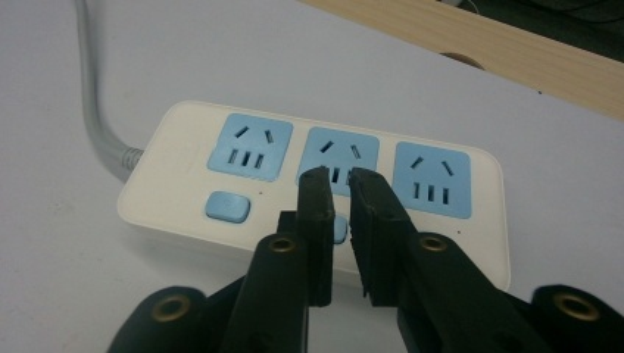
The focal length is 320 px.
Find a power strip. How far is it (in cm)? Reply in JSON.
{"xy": [211, 187], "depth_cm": 14.1}
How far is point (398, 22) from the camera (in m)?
0.27
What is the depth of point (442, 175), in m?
0.14
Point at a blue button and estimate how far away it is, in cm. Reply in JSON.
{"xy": [228, 205], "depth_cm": 13.5}
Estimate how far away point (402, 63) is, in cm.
22.3
